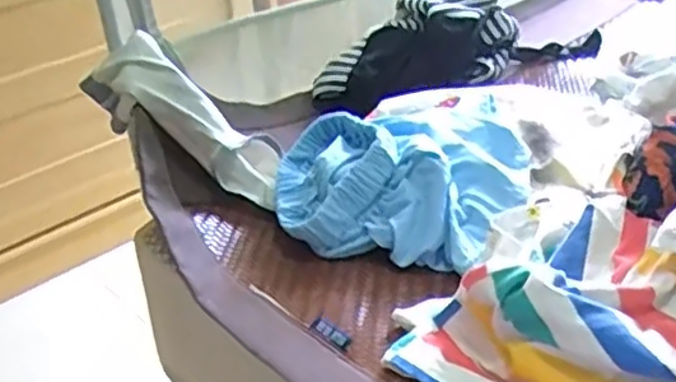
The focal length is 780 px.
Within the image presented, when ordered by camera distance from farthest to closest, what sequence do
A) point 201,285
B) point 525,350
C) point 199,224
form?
point 199,224 > point 201,285 > point 525,350

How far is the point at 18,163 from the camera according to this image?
131.2 cm

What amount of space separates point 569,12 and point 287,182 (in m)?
0.684

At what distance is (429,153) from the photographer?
689 millimetres

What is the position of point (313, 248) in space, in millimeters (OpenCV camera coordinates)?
(-21, 51, 688)

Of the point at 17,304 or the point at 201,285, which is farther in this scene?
the point at 17,304

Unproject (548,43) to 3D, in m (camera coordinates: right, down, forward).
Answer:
(0.288, -0.201, 1.063)

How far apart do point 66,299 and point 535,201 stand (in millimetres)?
1058

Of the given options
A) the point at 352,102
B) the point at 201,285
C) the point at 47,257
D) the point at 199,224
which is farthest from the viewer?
the point at 47,257

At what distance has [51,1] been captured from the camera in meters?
1.221

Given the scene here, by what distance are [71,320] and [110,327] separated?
0.251 ft

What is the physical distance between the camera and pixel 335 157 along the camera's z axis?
716 mm

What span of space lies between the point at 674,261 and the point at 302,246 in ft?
1.034

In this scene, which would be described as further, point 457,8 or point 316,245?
point 457,8

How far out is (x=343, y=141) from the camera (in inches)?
29.03

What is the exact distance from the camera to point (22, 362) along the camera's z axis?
1.456m

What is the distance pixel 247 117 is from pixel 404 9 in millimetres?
252

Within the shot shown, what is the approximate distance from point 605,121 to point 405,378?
0.399 metres

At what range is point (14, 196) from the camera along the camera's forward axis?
4.352 feet

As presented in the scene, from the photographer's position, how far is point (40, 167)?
133.9 cm

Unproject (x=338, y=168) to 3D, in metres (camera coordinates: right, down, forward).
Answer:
(0.000, -0.020, 0.698)

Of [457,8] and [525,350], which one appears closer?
[525,350]

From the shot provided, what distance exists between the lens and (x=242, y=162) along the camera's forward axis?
756 mm
